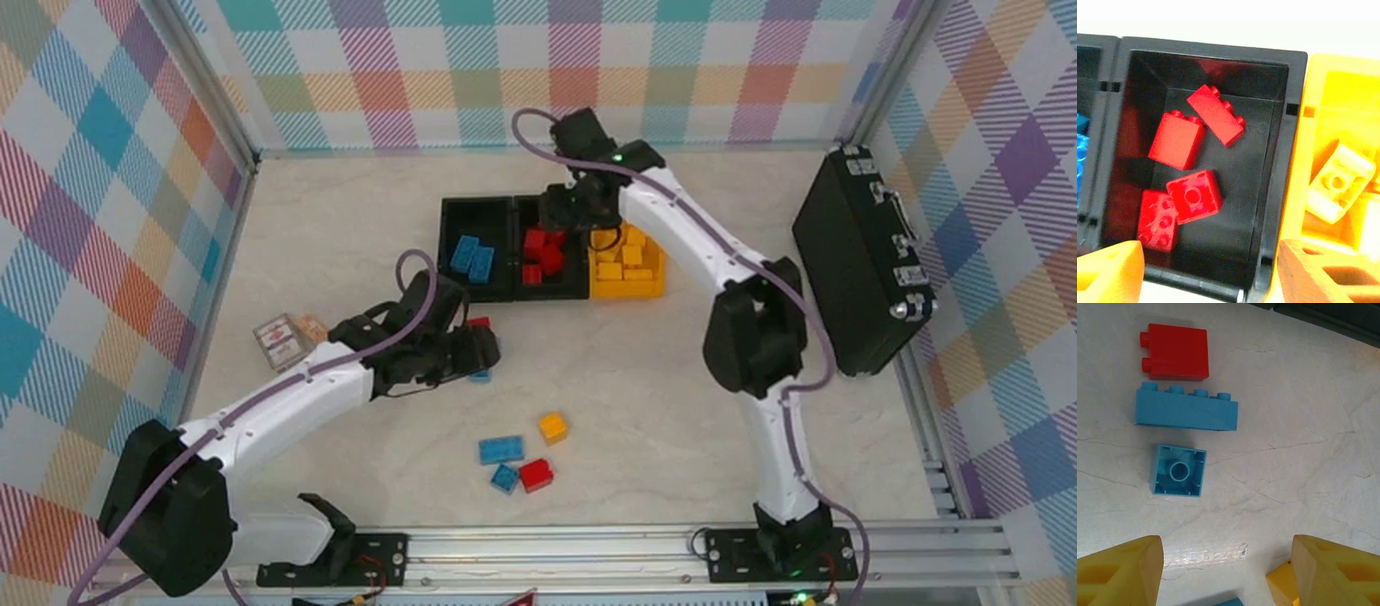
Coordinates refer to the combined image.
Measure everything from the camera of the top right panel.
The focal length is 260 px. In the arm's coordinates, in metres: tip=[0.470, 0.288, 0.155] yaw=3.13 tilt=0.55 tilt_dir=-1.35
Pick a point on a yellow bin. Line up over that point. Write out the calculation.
Yellow bin: at (1315, 118)
Spot straight below the gripper: (1230, 209)
Offset right in the image ≈ 0.054 m
Offset up in the image ≈ 0.061 m
Image right, in the arm's axes = (cos(yaw), sin(yaw)) = (cos(3.13), sin(3.13)) = (-1.000, 0.012)
Image up, in the arm's axes = (-sin(yaw), cos(yaw)) = (-0.012, -1.000)
Move = offset right × image right + offset up × image up = 0.054 × (-1.000, 0.012) + 0.061 × (-0.012, -1.000) = (-0.055, -0.060) m
Goal = tip + move = (0.470, 0.288) + (-0.055, -0.060) = (0.415, 0.228) m
Length of the move = √((-0.055)² + (-0.060)²) = 0.081 m
Lined up before moving (within 0.02 m)? 0.081 ≥ 0.02, so no
